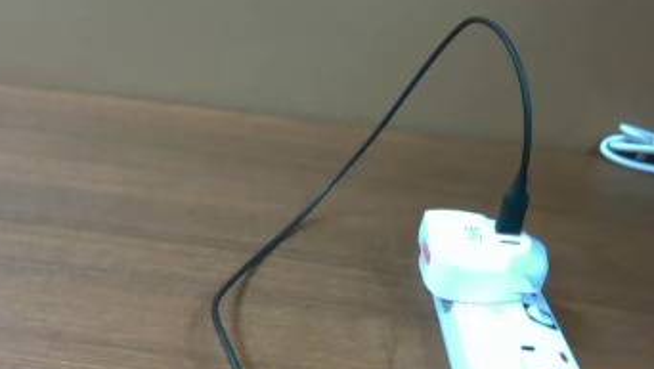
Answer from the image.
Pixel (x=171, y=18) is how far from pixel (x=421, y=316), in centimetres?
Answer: 36.7 cm
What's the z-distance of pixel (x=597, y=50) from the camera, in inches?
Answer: 23.5 in
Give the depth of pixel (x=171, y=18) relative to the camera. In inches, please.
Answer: 22.6 in
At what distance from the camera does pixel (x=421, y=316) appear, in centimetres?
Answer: 38.1 cm
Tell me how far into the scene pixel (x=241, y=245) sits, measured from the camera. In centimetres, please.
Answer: 42.0 cm
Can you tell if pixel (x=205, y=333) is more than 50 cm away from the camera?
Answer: no
